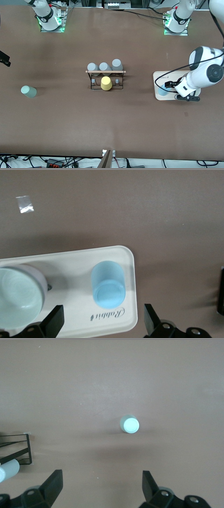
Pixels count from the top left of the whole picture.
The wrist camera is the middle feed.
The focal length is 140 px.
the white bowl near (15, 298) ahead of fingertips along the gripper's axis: 0.12 m
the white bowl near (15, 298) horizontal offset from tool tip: 0.20 m to the left
